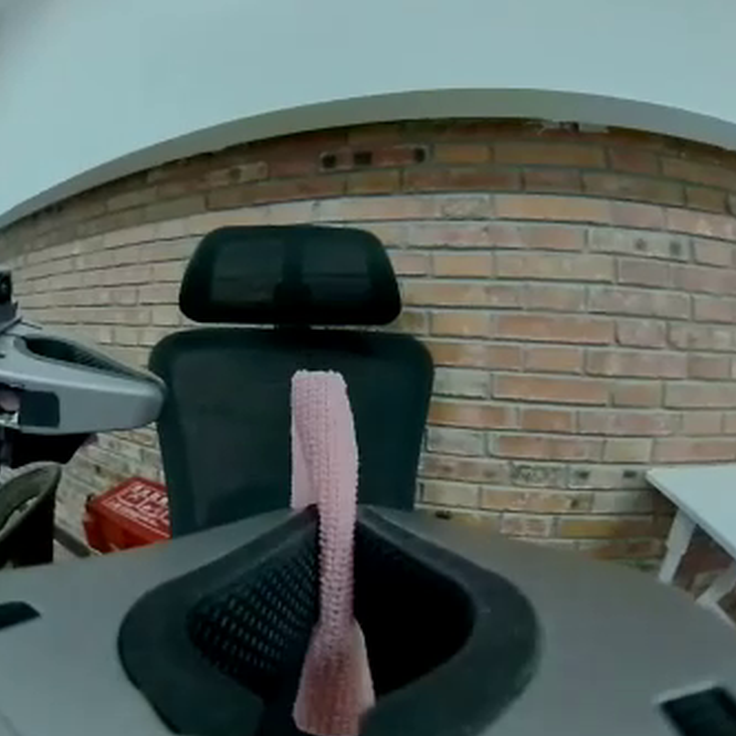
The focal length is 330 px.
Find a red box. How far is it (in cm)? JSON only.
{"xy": [122, 518], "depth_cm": 72.2}
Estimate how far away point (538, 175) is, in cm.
60.7
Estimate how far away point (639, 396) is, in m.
0.562
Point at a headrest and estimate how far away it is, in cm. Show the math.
Location: (250, 275)
Endpoints: (186, 275), (394, 275)
Size in the image = 394 - 186 = 208 px
Actual size ≈ 34.9 cm
Distance = focal length * actual size / size in the image = 330 * 34.9 / 208 = 55.4 cm
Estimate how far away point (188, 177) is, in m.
0.840
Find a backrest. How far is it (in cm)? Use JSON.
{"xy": [226, 421], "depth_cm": 59.6}
